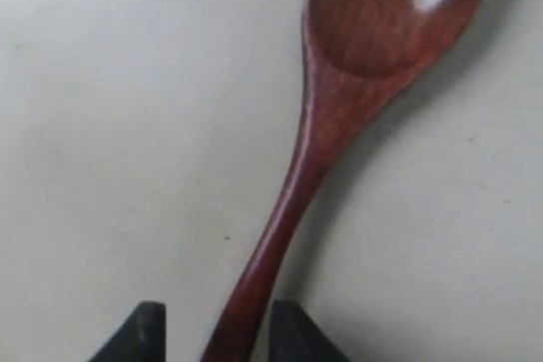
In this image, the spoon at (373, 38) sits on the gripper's right.
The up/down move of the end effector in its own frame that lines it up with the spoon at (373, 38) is 68 millimetres up.
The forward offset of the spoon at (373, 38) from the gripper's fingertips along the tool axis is 19 millimetres.
